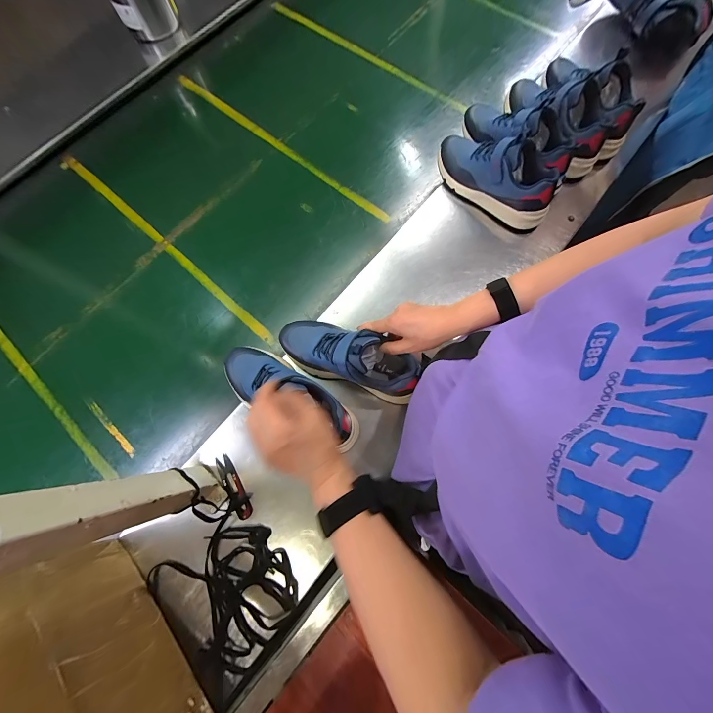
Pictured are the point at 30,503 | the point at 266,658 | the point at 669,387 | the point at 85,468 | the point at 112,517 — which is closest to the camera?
the point at 669,387

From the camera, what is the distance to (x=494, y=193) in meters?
0.547

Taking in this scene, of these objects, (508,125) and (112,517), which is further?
(508,125)

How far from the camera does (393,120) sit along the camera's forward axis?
73.6 centimetres

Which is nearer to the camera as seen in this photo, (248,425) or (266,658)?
(248,425)

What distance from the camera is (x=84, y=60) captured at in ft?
2.555

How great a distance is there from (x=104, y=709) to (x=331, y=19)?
147.5 cm

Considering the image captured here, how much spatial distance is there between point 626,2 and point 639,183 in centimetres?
41.1

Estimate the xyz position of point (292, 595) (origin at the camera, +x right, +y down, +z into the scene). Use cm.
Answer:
(-9.0, 33.8, 42.4)

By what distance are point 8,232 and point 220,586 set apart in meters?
0.910

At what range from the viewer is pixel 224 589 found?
424mm

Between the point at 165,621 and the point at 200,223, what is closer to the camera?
the point at 165,621

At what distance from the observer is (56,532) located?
0.229 meters

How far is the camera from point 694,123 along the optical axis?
23.68 inches

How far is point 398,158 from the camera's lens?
677 mm

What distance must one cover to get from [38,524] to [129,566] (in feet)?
0.956

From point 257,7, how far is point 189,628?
140.4 centimetres

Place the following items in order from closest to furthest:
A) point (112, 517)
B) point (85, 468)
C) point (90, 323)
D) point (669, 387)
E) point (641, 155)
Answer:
point (669, 387), point (112, 517), point (85, 468), point (90, 323), point (641, 155)

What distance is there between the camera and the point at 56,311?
2.554 feet

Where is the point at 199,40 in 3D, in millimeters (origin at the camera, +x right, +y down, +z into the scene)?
(-409, -819, 779)

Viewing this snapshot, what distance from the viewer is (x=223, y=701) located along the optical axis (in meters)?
0.382

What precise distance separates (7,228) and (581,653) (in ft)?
3.739

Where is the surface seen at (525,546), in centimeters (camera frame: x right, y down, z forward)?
(8.9, 10.0, 15.7)
